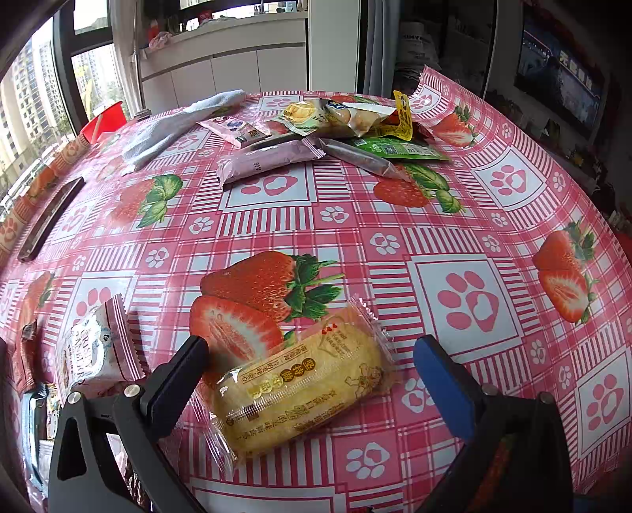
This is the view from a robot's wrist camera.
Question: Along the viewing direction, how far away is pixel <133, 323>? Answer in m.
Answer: 0.13 meters

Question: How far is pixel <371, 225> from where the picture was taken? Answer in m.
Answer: 0.18 meters

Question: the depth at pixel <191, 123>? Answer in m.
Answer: 0.32 meters

